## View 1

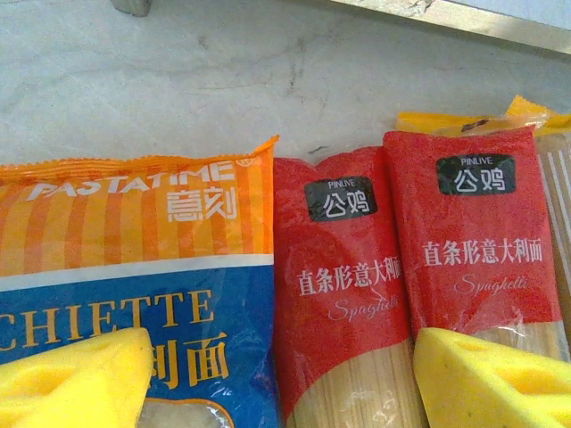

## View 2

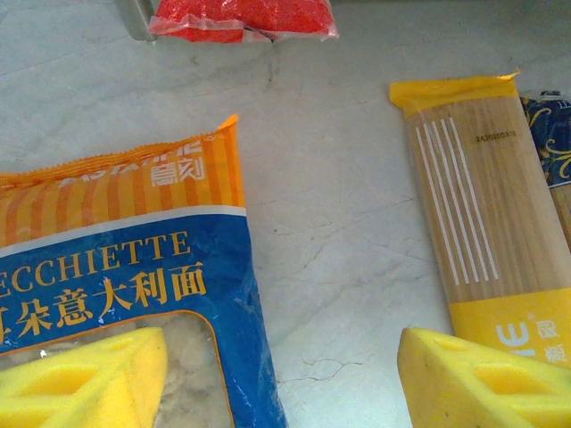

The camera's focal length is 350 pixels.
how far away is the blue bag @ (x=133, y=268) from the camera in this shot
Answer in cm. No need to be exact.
16 centimeters.

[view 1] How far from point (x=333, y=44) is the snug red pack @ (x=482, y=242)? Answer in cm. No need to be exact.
15 centimeters.

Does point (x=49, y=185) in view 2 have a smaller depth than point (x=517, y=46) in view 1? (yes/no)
Yes.

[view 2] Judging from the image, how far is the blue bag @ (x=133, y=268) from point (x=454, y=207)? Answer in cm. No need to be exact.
19 centimeters.

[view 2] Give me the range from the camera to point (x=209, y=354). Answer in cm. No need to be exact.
16 centimeters.

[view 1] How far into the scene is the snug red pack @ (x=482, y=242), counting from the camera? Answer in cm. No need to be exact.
17 centimeters.

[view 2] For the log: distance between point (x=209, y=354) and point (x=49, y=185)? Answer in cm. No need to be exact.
12 centimeters.

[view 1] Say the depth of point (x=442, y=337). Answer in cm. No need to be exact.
8 centimeters.

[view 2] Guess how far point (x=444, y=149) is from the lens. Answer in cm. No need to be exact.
23 centimeters.

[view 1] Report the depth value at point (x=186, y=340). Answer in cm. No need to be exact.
12 centimeters.

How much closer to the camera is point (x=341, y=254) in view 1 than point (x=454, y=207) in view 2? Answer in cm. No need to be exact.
5 centimeters.

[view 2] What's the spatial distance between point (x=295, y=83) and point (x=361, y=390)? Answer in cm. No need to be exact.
21 centimeters.

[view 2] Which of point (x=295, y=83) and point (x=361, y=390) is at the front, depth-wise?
Point (x=361, y=390).

